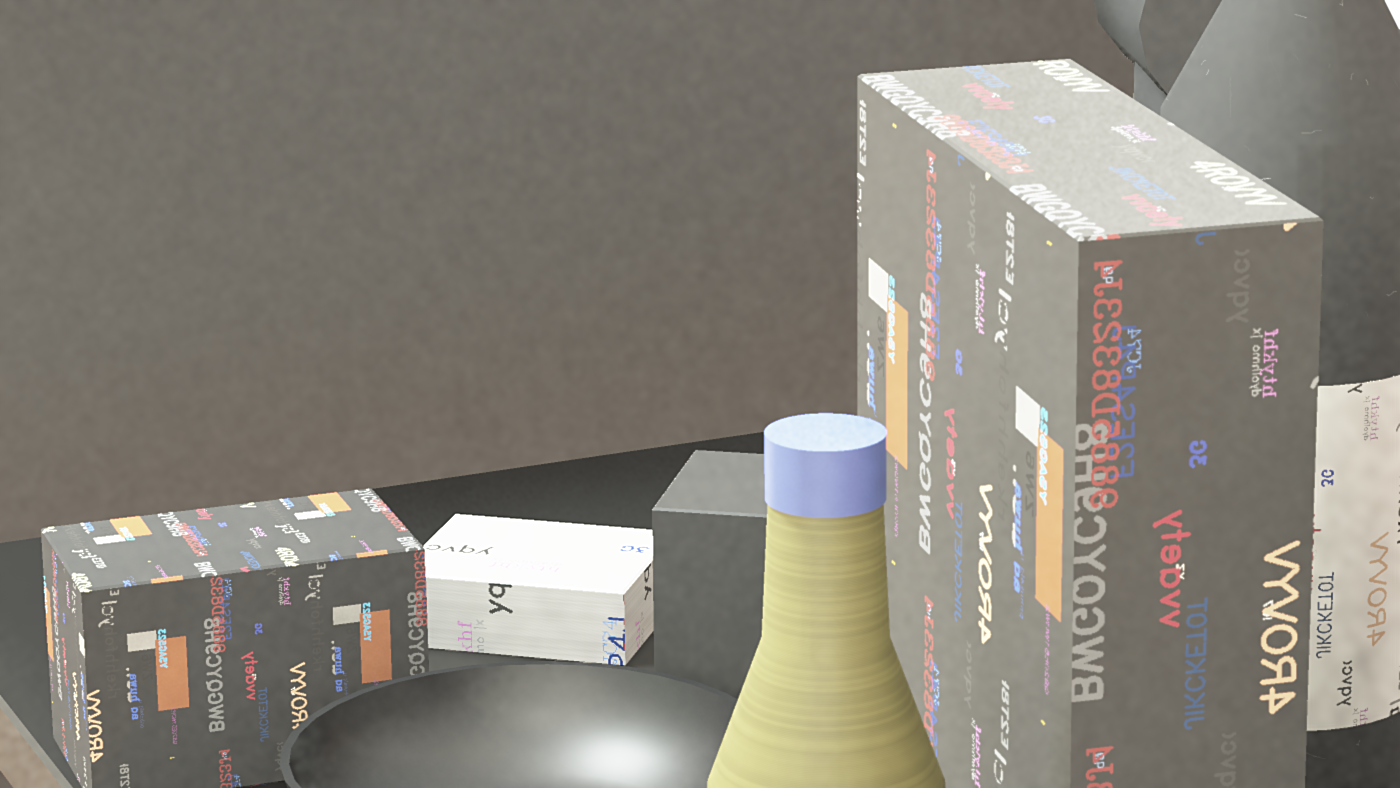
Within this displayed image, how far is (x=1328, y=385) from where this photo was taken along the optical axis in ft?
4.421

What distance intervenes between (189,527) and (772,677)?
0.445 m

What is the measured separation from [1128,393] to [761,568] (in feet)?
1.289

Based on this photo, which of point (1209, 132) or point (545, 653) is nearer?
point (1209, 132)

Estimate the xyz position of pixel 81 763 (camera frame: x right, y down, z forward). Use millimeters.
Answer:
(-206, 123, 1446)

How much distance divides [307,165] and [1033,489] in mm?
777

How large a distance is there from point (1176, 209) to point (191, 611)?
479mm

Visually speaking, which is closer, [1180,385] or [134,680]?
[1180,385]

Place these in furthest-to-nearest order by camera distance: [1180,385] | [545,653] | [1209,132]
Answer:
[545,653] → [1209,132] → [1180,385]

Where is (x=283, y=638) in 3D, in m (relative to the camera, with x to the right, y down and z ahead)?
(-0.138, 0.081, 1.440)

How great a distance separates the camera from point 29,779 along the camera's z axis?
1501 mm

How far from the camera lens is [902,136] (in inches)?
45.82

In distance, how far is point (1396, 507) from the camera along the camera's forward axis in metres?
1.371

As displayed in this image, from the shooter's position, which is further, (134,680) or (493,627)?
(493,627)

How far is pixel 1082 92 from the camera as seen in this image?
1175 mm

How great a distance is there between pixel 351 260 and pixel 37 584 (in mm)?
249

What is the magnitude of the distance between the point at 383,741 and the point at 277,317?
16.93 inches

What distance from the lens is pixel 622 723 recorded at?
144.0 cm

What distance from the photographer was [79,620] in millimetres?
1420

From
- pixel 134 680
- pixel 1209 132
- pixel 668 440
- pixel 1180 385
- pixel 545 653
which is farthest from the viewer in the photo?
pixel 668 440

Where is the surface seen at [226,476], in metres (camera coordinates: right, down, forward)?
(-0.200, 0.035, 1.833)

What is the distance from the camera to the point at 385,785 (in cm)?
141.5

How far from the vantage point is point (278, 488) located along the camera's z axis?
1845mm
